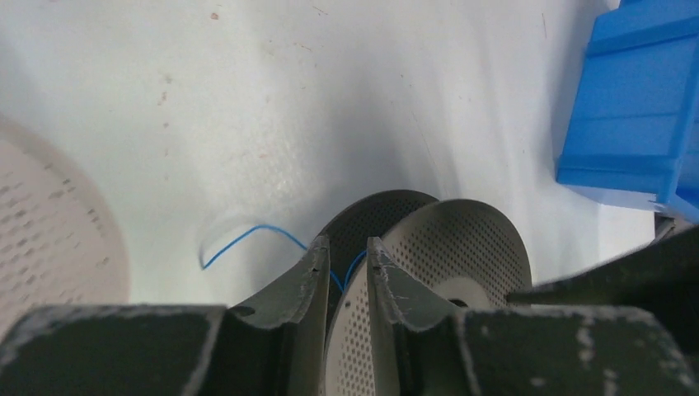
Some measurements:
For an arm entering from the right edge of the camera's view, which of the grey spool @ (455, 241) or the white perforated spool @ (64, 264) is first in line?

the grey spool

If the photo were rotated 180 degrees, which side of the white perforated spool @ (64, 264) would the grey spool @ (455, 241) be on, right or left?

left

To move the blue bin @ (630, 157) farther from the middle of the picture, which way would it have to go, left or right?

right

